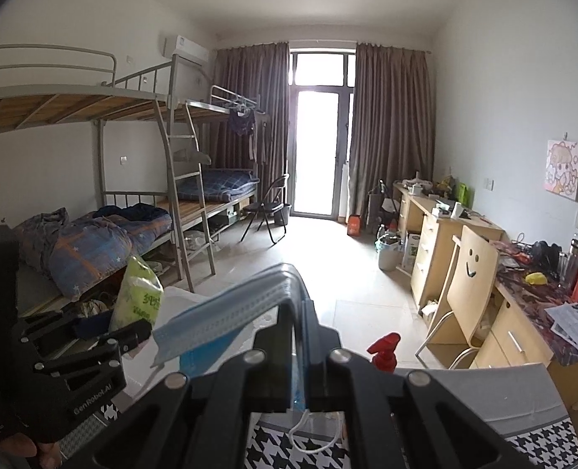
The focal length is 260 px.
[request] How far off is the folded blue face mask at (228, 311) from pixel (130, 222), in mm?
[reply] Roughly 1689 mm in a straight line.
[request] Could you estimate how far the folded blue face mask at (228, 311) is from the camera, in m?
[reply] Approximately 0.108 m.
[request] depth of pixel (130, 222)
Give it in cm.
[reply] 145.2 cm or so.
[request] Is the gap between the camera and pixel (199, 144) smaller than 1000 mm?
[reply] No
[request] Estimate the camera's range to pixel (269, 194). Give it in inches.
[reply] Roughly 115.4 in from the viewpoint.
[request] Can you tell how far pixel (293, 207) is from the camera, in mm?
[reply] That's 3736 mm.
